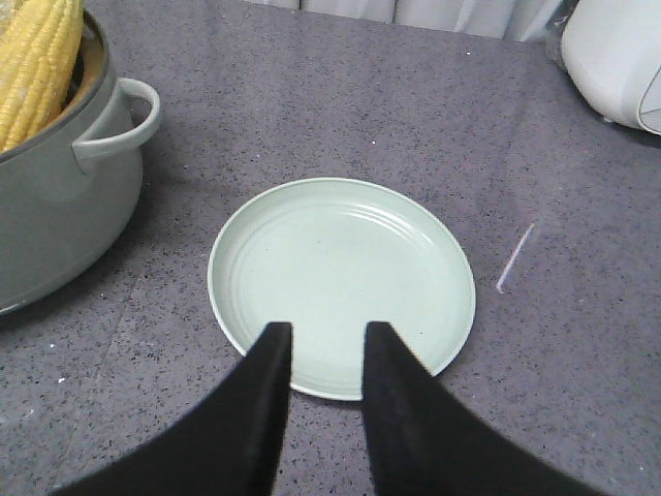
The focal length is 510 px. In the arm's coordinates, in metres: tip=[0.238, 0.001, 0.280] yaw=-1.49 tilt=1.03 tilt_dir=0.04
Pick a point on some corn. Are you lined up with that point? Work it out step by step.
Corn: at (39, 41)
Going straight down, the gripper lands: below the picture
Gap right in the picture ≈ -0.176 m
Gap up in the picture ≈ 0.244 m
Picture right, in the arm's axes = (cos(yaw), sin(yaw)) = (cos(-1.49), sin(-1.49)) = (0.081, -0.997)
Picture up, in the arm's axes = (-sin(yaw), cos(yaw)) = (0.997, 0.081)
Move = gap right * picture right + gap up * picture up = -0.176 * (0.081, -0.997) + 0.244 * (0.997, 0.081) = (0.229, 0.195) m
New position = tip + move = (0.238, 0.001) + (0.229, 0.195) = (0.467, 0.196) m
Distance to move = sqrt(0.229^2 + 0.195^2) = 0.301 m
Lined up (within 0.02 m)? 0.301 >= 0.02, so no
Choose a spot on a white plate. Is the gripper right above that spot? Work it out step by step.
White plate: at (326, 255)
Going straight down, the gripper lands: below the picture
Gap right in the picture ≈ 0.017 m
Gap up in the picture ≈ 0.188 m
Picture right, in the arm's axes = (cos(yaw), sin(yaw)) = (cos(-1.49), sin(-1.49)) = (0.081, -0.997)
Picture up, in the arm's axes = (-sin(yaw), cos(yaw)) = (0.997, 0.081)
Move = gap right * picture right + gap up * picture up = 0.017 * (0.081, -0.997) + 0.188 * (0.997, 0.081) = (0.189, -0.002) m
New position = tip + move = (0.238, 0.001) + (0.189, -0.002) = (0.427, -0.001) m
Distance to move = sqrt(0.189^2 + (-0.002)^2) = 0.189 m
Lined up (within 0.02 m)? 0.189 >= 0.02, so no
